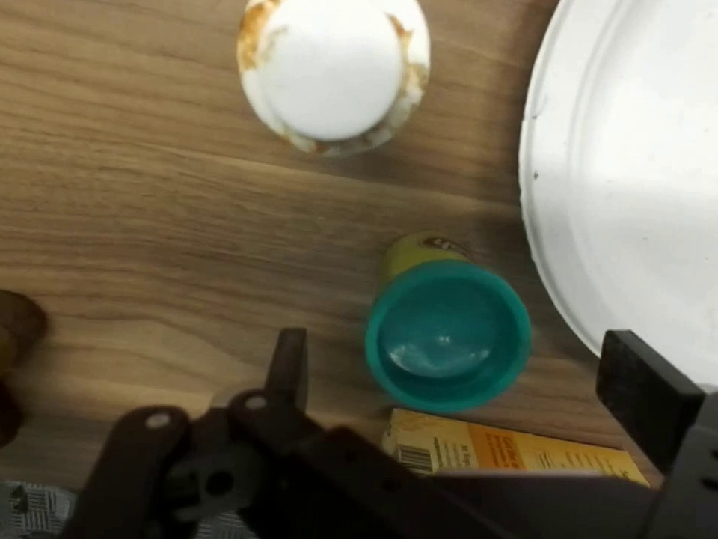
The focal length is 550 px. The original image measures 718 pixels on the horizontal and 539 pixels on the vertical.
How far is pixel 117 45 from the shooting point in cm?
18.5

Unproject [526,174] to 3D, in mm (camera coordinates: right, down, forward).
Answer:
(56, -32, 185)

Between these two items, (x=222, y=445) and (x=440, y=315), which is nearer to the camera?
(x=222, y=445)

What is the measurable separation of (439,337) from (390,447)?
0.074 m

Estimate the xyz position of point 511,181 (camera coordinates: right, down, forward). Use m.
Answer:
(0.057, -0.033, 0.204)

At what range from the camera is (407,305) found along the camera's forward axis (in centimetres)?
16.9

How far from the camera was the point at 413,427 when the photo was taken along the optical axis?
231 millimetres

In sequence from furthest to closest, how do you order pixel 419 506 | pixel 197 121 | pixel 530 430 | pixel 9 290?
pixel 530 430 > pixel 9 290 > pixel 197 121 > pixel 419 506

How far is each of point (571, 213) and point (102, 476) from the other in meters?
0.165

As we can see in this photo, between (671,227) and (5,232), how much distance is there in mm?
255

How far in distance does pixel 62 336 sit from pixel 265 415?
0.519 ft

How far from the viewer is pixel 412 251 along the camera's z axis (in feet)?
0.608

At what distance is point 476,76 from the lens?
0.190 m

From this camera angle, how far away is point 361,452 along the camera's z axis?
0.092 m

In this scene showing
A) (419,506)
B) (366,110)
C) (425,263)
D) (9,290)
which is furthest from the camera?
(9,290)

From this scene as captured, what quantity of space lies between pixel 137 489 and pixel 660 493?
8.1cm

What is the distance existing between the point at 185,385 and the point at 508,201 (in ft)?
0.510

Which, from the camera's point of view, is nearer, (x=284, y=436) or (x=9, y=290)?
(x=284, y=436)

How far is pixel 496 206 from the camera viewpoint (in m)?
0.208

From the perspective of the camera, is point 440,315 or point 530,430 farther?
point 530,430

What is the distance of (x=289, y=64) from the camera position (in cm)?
9.7

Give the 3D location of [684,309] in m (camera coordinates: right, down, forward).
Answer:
(0.130, 0.016, 0.221)

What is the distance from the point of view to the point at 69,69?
188mm
